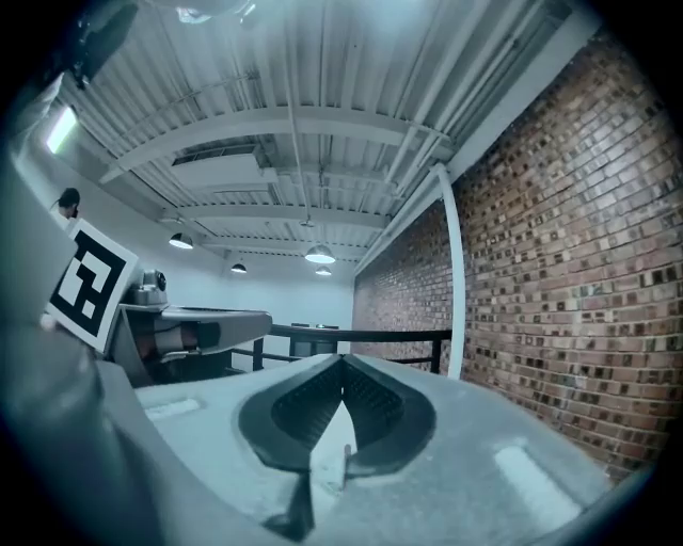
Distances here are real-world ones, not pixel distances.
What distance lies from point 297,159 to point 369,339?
1.842m

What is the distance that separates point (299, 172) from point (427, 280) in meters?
1.942

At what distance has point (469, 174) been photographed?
110.3 cm

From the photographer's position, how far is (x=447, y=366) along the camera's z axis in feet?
3.940

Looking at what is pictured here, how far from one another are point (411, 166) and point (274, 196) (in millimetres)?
2393

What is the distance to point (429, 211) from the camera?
5.838 feet

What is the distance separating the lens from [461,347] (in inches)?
37.66

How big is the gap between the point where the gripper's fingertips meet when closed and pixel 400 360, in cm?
130.2

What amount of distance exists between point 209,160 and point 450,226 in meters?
2.735

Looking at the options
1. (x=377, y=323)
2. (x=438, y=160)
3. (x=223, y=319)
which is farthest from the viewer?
(x=377, y=323)

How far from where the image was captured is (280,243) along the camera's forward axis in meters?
4.499

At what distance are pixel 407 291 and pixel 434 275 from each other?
65.8cm

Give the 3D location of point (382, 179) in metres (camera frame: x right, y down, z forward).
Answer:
(0.519, -1.223, 1.902)

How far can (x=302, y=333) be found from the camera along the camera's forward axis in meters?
1.092

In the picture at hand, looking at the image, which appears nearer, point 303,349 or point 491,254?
point 491,254

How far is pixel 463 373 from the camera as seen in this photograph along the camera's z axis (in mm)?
994

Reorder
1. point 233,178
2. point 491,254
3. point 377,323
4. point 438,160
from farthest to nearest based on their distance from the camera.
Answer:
1. point 377,323
2. point 233,178
3. point 438,160
4. point 491,254

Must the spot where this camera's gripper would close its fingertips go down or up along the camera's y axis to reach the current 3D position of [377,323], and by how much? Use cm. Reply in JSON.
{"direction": "down", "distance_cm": 104.1}

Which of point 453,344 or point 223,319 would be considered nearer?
point 223,319

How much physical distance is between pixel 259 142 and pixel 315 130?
878mm

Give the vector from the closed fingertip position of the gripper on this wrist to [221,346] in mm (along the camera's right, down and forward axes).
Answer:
(-94, 8, 2)

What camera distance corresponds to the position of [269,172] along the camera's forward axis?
171.0 cm

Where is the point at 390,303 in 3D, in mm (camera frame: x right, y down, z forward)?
(844, 543, 2792)

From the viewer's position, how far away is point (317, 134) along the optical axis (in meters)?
1.522

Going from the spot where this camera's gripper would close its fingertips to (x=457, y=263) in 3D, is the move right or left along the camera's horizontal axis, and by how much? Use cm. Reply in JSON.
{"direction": "right", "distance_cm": 89.5}

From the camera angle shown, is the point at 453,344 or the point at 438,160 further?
the point at 438,160

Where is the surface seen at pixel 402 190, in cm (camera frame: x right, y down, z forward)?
(76.0, -105.1, 184.1)
